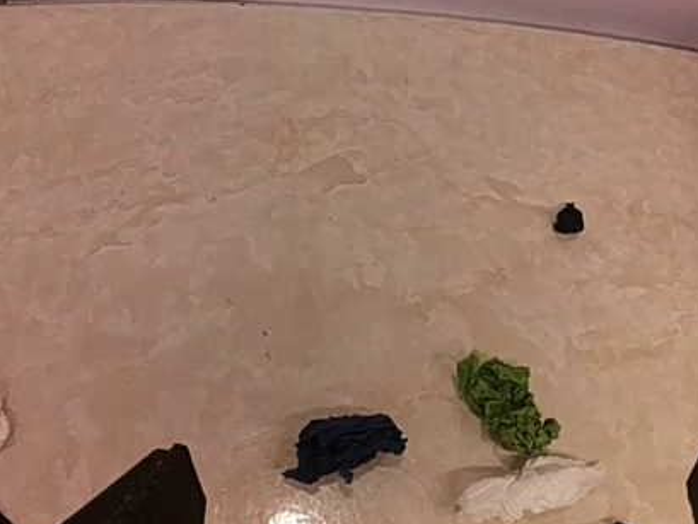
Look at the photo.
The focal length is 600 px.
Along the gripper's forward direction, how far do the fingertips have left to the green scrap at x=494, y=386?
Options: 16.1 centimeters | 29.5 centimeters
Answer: 16.1 centimeters
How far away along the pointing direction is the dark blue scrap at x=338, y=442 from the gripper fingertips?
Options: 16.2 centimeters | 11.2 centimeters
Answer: 11.2 centimeters
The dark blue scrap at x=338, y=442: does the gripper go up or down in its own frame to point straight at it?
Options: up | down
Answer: down
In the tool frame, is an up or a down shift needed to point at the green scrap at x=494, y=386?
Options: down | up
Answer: down
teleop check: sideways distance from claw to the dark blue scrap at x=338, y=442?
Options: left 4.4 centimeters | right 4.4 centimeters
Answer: left 4.4 centimeters
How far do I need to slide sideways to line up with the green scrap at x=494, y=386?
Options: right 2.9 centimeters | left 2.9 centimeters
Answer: right 2.9 centimeters
